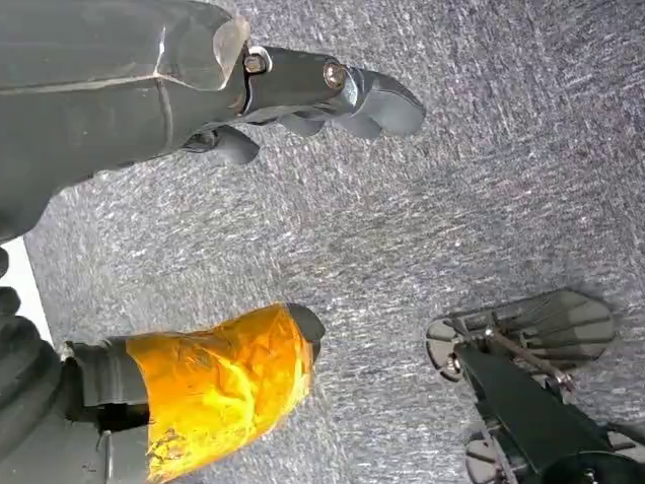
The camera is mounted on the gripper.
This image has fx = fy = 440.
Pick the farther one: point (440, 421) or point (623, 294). point (440, 421)
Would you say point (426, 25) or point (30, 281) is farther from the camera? point (30, 281)
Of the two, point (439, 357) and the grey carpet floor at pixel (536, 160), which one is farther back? point (439, 357)
